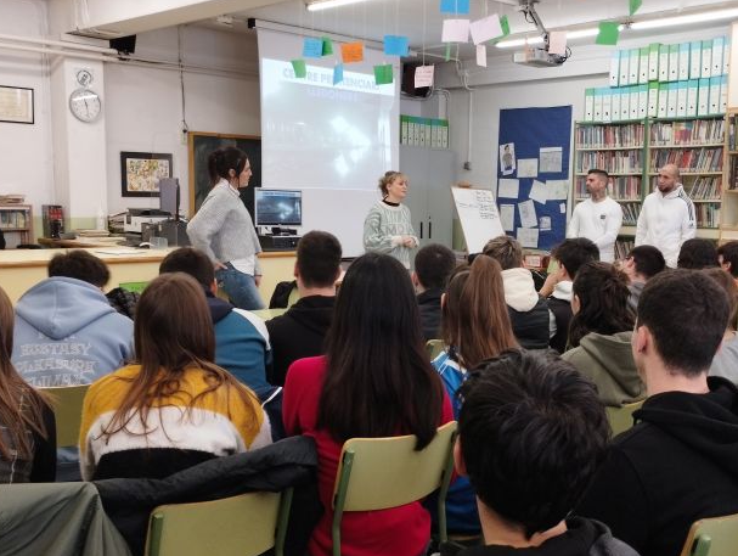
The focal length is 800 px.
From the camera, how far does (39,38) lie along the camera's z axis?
8.44 m

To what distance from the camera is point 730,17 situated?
24.4 ft

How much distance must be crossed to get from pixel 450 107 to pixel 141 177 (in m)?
4.29

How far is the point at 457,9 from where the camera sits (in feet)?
16.7

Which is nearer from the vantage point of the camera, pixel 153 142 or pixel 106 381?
pixel 106 381

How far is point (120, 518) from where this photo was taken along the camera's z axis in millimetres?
1528

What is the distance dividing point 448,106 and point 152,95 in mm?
4002

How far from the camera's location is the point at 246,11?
26.9 ft

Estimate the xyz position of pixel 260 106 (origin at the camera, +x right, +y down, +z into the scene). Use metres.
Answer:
(-1.22, -1.95, 9.31)

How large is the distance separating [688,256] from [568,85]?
6.07m

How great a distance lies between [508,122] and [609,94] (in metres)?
1.97

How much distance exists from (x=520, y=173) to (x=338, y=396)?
332 inches

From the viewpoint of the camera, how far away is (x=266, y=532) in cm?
173

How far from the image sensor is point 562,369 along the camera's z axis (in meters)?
0.99

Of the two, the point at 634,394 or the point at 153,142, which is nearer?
the point at 634,394

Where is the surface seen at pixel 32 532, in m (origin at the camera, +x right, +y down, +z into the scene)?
(-0.54, 0.41, 1.31)

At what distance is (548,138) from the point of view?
9.63 meters

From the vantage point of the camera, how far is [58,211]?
27.8ft

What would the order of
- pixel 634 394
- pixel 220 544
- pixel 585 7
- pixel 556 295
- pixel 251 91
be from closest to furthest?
pixel 220 544 → pixel 634 394 → pixel 556 295 → pixel 585 7 → pixel 251 91

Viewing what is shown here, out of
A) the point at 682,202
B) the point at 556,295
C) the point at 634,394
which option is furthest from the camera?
the point at 682,202

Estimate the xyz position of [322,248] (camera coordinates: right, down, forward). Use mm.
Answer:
(-169, -107, 3007)

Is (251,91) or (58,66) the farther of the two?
(251,91)

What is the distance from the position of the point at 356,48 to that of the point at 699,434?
534 cm
